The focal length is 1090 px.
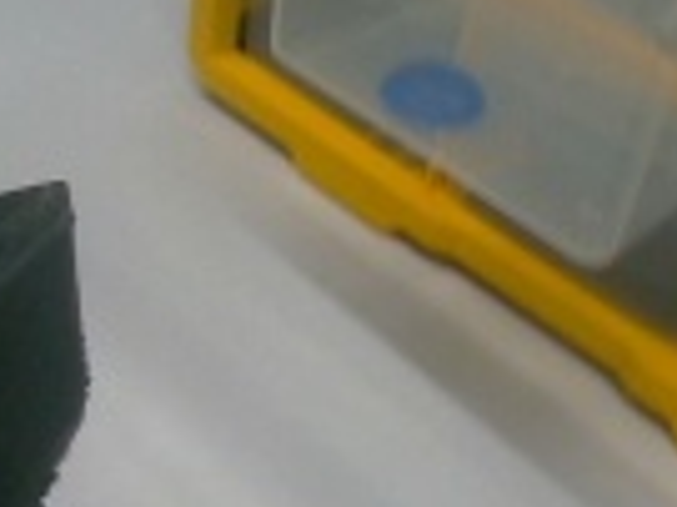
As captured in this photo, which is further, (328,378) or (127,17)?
(127,17)

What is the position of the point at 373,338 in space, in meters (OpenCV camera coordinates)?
(0.013, 0.029, 0.387)

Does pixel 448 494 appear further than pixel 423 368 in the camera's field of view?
No

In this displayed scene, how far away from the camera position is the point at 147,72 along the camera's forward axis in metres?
0.502

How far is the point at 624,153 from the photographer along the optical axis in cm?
22.9

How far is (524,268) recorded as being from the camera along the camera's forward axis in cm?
39.2

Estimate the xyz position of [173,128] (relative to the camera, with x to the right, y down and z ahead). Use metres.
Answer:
(-0.070, -0.054, 0.470)

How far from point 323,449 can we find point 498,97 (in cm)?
14.2

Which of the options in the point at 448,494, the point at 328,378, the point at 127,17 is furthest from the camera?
the point at 127,17

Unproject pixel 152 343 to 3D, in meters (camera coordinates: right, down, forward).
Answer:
(-0.061, 0.029, 0.371)

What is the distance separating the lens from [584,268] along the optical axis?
38.4cm

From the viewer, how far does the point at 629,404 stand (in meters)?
0.378

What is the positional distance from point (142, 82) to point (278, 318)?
160 millimetres

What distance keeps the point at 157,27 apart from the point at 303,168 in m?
0.131

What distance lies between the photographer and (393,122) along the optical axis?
278 mm

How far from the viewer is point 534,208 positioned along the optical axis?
257 millimetres

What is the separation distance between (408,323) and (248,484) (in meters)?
0.093

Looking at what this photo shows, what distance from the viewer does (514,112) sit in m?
0.248

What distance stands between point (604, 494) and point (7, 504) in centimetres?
29.0

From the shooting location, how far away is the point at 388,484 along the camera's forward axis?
338mm

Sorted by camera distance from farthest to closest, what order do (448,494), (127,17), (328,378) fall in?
1. (127,17)
2. (328,378)
3. (448,494)

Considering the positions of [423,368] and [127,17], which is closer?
[423,368]
